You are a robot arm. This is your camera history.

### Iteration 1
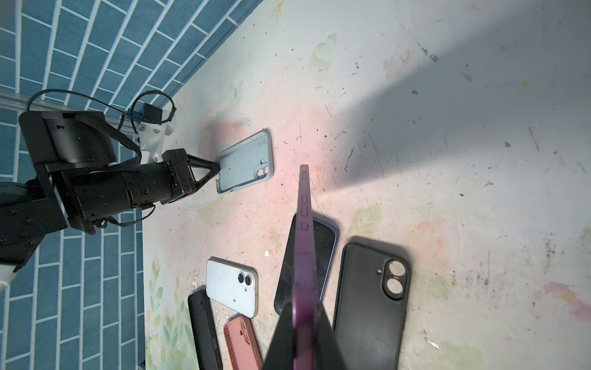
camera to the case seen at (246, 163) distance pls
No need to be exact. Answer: 15 inches

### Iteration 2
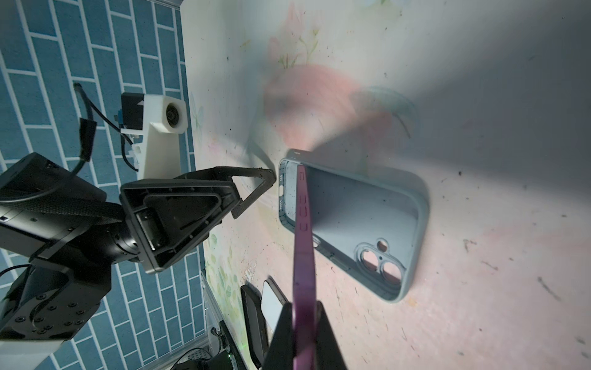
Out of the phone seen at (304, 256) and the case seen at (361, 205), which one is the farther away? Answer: the case
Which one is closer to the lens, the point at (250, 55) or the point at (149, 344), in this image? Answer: the point at (250, 55)
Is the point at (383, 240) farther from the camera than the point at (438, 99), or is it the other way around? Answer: the point at (383, 240)
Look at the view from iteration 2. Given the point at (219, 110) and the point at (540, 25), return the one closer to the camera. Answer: the point at (540, 25)
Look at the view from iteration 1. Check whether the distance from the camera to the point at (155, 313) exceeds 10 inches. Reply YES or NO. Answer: YES
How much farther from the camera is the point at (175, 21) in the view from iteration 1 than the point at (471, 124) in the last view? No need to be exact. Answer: 12 inches
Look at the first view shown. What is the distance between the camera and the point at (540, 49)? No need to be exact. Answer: 7 inches
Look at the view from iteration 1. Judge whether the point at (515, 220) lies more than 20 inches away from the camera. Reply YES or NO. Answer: NO
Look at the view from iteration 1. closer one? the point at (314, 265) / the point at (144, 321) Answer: the point at (314, 265)
